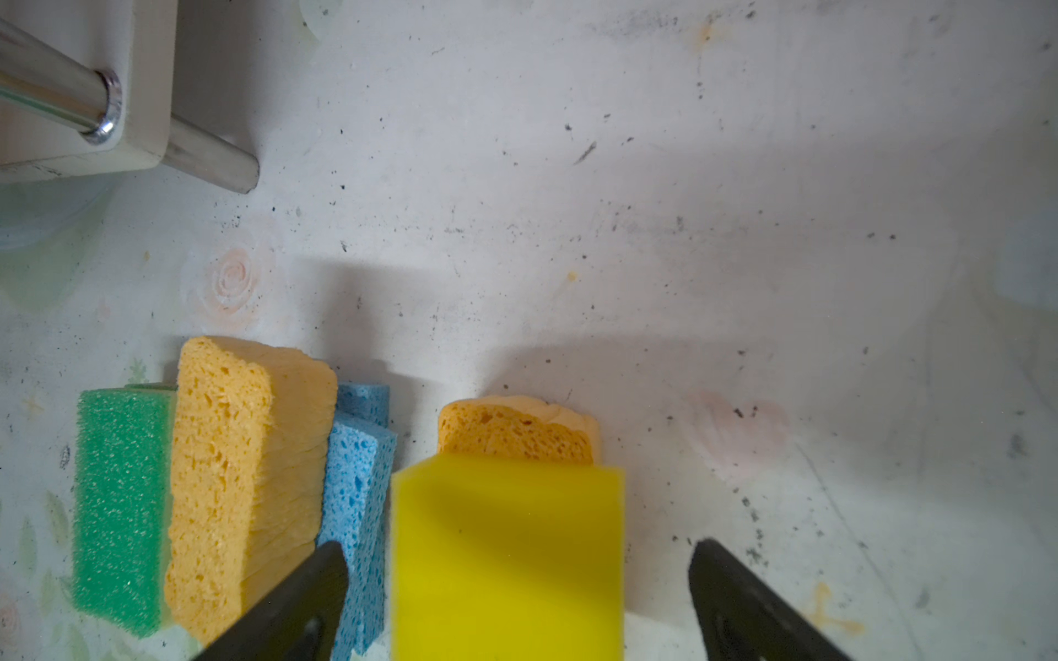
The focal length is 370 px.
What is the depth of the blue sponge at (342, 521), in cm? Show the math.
Real span ≈ 2.5 cm
Opposite edges: (322, 520), (381, 524)
Span in the image = √((381 - 322)² + (524 - 520)²) = 59 px
Depth = focal length × real span / span in the image = 370 × 2.5 / 59 = 15.7 cm
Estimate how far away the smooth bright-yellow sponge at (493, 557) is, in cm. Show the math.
Real span ≈ 6.9 cm
Opposite edges: (392, 557), (622, 557)
Span in the image = 622 - 392 = 230 px
Depth = focal length × real span / span in the image = 370 × 6.9 / 230 = 11.1 cm
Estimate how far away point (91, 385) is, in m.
0.28
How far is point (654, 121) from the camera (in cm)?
15.2
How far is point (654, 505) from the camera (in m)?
0.15
